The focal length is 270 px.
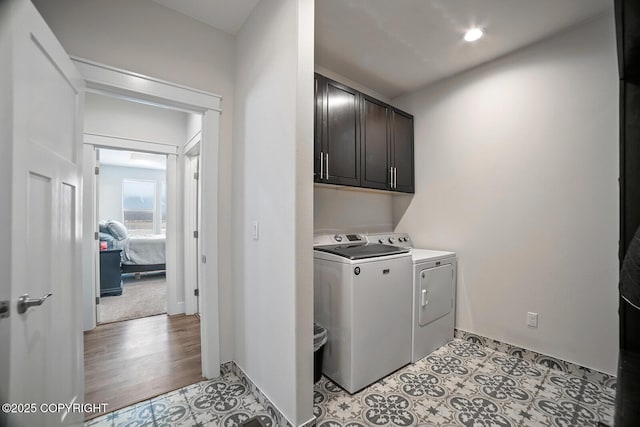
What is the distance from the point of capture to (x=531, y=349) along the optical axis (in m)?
2.17

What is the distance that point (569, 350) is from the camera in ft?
6.56

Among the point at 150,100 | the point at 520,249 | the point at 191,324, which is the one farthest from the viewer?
the point at 191,324

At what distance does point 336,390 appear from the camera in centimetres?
183

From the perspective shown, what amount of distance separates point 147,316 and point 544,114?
176 inches

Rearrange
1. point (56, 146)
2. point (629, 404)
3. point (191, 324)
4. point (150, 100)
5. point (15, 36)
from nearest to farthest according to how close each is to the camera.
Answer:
point (629, 404), point (15, 36), point (56, 146), point (150, 100), point (191, 324)

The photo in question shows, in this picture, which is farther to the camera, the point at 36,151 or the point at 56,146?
the point at 56,146

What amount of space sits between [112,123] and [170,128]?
558mm

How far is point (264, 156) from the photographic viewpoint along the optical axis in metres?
1.66

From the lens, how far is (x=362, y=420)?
5.13ft

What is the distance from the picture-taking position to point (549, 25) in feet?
6.39

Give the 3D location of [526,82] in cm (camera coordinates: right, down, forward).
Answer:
(166, -105, 219)

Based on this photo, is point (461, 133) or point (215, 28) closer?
point (215, 28)

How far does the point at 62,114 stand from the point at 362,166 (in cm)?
196

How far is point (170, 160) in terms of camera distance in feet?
11.0

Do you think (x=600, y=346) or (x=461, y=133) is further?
(x=461, y=133)

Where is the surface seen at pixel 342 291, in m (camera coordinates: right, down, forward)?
(0.15, 0.52, 1.82)

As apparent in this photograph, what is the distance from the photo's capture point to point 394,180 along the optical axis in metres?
2.71

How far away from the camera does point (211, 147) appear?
200 cm

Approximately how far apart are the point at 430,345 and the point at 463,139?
188 centimetres

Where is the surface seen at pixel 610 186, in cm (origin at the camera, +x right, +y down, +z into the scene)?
(195, -18, 183)

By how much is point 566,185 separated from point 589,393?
54.8 inches

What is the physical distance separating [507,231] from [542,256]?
296 mm
